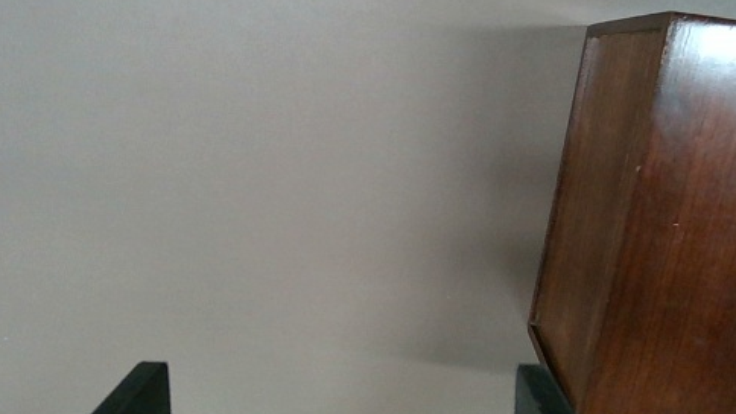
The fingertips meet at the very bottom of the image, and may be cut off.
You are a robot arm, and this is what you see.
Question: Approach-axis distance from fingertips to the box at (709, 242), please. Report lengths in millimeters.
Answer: 275

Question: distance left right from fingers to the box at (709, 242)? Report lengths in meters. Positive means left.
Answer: -0.257

